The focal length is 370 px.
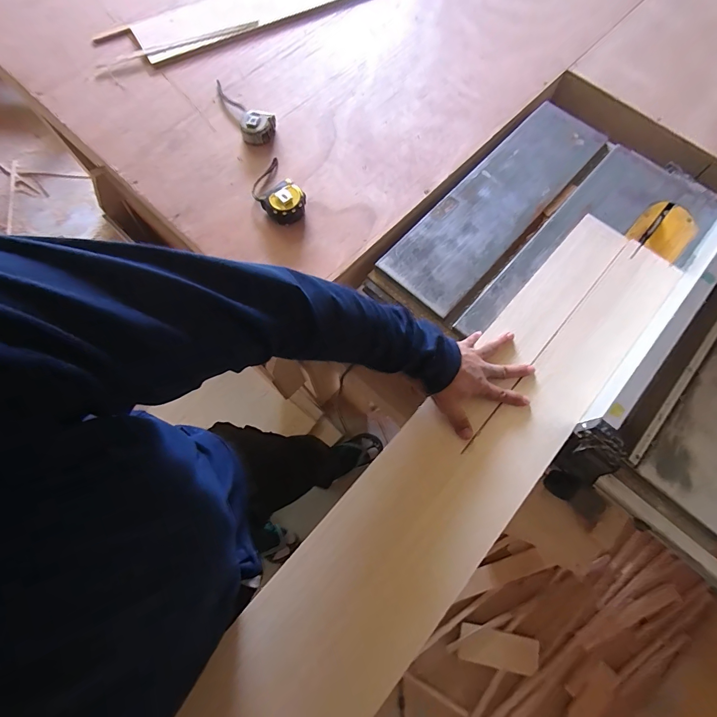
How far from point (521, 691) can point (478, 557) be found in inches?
39.82

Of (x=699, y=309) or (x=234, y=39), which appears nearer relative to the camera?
(x=699, y=309)

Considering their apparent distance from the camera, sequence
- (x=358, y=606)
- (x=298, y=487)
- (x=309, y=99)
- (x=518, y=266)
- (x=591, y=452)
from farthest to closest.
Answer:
(x=298, y=487) → (x=309, y=99) → (x=518, y=266) → (x=591, y=452) → (x=358, y=606)

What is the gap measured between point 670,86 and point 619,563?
52.86 inches

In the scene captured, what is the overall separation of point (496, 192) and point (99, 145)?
75.4cm

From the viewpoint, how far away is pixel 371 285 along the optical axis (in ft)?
2.186

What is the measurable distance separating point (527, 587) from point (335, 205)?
49.44 inches

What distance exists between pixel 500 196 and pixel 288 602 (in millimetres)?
739

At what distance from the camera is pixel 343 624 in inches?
17.71

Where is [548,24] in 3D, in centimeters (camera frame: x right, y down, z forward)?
(41.9, -73.7, 81.8)

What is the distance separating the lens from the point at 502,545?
4.045 feet

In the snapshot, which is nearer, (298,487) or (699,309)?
(699,309)

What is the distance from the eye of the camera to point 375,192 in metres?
0.691

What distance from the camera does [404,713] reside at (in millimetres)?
1091

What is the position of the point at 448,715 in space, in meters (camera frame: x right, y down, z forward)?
(0.263, 1.040, 1.077)

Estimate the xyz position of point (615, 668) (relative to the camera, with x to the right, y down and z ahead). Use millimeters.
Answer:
(777, 937, 1119)

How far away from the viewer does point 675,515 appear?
532 mm

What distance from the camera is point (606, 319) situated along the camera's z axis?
23.47 inches

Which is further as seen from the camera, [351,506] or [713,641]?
[713,641]

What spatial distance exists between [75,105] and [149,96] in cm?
13.9

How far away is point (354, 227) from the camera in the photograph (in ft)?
2.184

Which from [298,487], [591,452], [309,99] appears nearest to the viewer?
[591,452]

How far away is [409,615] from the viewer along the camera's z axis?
1.488 feet
